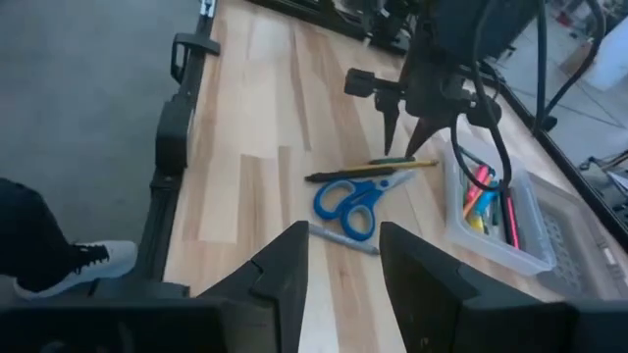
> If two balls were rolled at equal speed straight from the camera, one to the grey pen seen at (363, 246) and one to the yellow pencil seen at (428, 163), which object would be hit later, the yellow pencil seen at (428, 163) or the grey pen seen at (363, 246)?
The yellow pencil
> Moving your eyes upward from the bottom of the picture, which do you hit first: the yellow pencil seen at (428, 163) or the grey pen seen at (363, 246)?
The grey pen
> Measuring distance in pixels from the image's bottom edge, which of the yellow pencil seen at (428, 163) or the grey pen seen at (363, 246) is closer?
The grey pen
